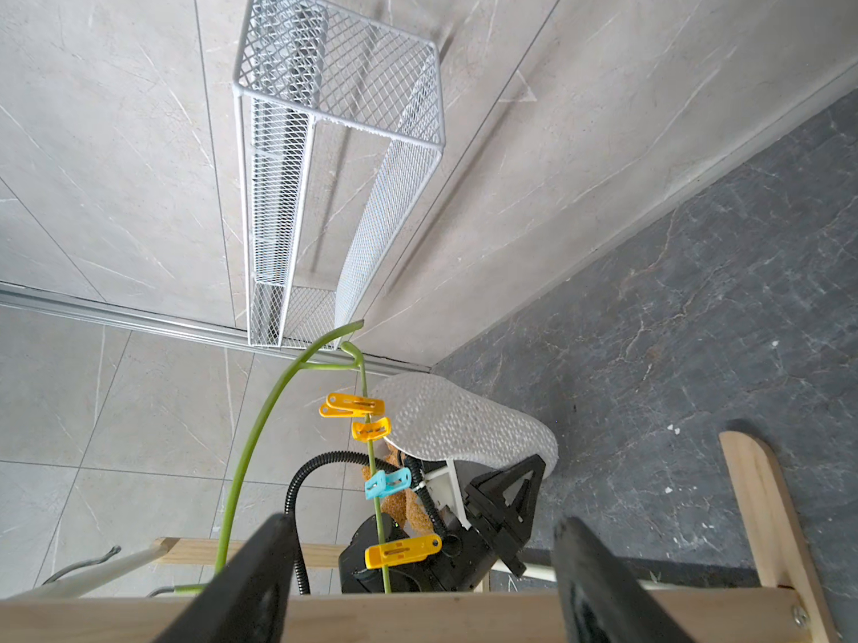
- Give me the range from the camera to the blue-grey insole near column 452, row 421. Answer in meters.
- 0.391 meters
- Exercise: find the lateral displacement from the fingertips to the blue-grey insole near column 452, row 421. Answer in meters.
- Right 0.021 meters
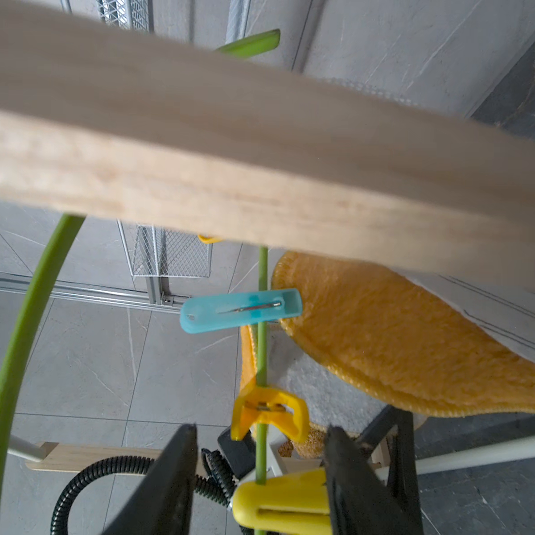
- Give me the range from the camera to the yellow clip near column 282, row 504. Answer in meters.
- 0.116 meters
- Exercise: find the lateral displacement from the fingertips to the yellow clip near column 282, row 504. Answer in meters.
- Right 0.007 meters
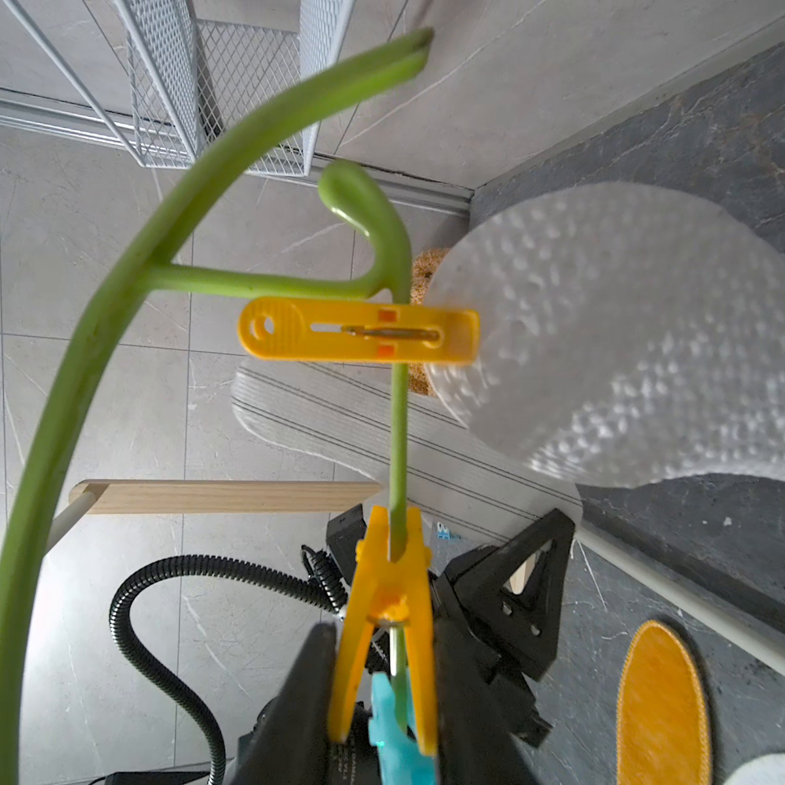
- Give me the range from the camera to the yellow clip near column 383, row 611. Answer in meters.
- 0.099 meters
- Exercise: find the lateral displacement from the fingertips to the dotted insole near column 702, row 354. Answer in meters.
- Right 0.090 meters
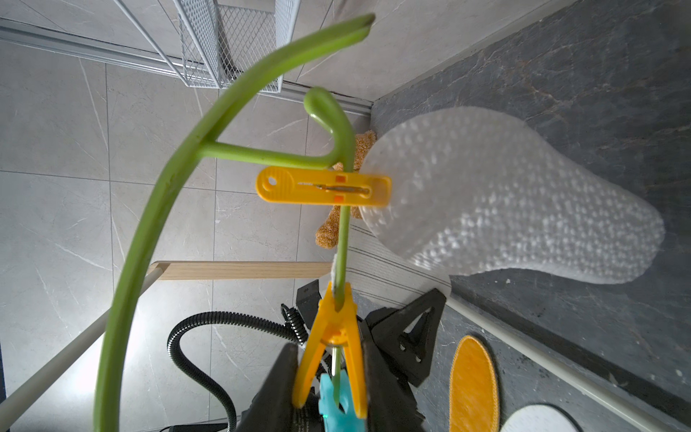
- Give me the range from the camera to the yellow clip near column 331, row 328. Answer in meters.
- 0.108 meters
